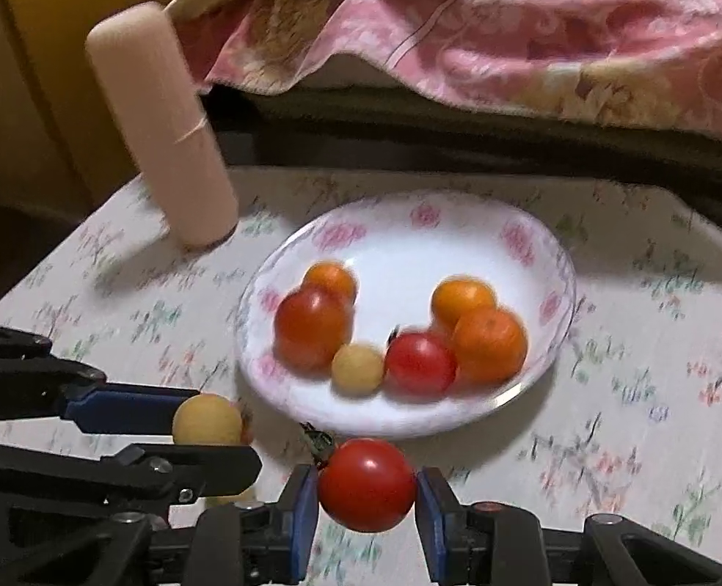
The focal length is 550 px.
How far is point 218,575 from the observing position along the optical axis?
0.222 feet

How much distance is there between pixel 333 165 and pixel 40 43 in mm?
544

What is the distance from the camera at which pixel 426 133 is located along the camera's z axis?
0.368 metres

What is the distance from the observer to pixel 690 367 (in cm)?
24.7

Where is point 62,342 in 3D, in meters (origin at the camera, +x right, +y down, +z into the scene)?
(-0.222, 0.032, 0.363)

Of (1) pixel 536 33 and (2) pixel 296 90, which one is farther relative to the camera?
(2) pixel 296 90

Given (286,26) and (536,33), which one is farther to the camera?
(286,26)

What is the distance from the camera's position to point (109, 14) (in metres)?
0.693

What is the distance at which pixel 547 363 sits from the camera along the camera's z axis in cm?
23.0

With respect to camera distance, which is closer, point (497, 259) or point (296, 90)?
point (497, 259)

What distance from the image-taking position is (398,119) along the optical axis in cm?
38.3

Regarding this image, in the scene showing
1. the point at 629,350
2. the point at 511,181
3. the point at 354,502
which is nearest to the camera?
the point at 354,502

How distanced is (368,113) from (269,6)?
0.115 m

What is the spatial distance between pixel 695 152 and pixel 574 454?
200mm

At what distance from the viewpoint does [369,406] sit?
0.872ft

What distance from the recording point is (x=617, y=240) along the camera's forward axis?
31.3 cm

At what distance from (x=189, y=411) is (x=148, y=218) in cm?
33.2

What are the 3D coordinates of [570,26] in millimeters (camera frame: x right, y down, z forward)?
(119, -157, 273)

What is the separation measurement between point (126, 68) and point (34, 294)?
222mm

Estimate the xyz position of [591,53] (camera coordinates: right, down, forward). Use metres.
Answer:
(0.131, -0.142, 0.275)

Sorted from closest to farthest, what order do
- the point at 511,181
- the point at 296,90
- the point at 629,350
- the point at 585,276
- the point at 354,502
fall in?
the point at 354,502 < the point at 629,350 < the point at 585,276 < the point at 511,181 < the point at 296,90

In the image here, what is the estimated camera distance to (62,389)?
16.5 cm

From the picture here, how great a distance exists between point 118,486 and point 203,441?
0.063 m
